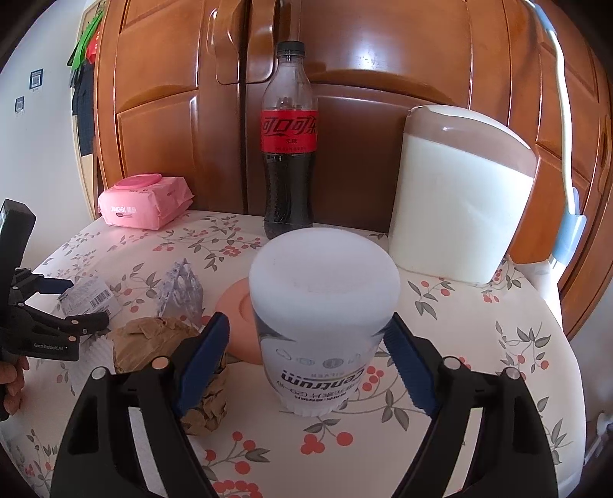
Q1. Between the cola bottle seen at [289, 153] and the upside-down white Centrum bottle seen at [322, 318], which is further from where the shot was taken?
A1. the cola bottle

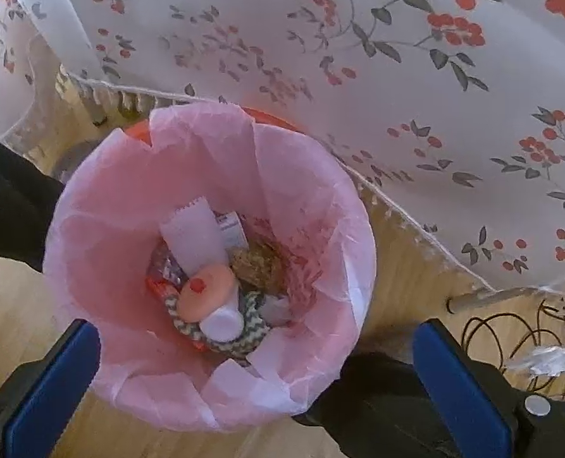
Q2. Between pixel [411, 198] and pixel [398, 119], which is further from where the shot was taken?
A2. pixel [411, 198]

